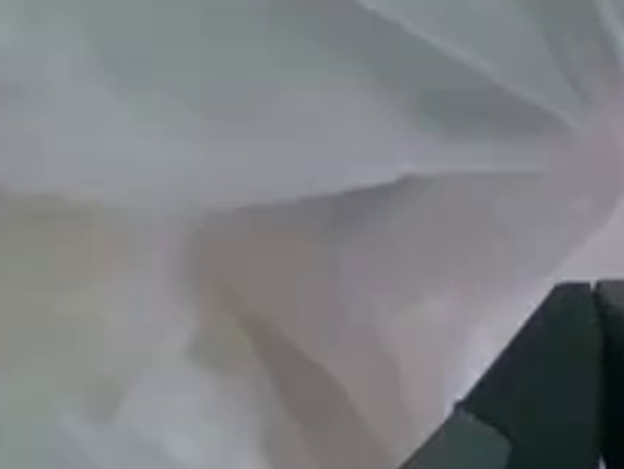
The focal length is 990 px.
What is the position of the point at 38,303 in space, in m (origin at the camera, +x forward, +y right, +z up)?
(0.336, -0.084, -0.021)

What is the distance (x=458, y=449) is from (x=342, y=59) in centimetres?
24.5

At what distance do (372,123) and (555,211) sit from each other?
63mm

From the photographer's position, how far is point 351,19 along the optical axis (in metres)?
0.302

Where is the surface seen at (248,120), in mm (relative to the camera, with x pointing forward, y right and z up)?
(312, -19, 36)

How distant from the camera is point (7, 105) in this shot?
32.4 cm

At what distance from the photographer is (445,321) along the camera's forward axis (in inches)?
12.08

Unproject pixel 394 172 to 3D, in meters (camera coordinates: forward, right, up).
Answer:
(0.306, 0.026, 0.019)

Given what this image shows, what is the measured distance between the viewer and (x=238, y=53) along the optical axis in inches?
12.16

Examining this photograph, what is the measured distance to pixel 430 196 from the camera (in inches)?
11.98

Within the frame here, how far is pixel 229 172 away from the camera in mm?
316

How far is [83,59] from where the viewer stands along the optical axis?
315mm

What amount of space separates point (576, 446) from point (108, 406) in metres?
0.278

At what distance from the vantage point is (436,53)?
0.975ft

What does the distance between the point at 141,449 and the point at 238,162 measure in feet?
0.313

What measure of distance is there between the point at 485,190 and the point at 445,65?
0.040 metres

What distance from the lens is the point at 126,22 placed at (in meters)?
0.312
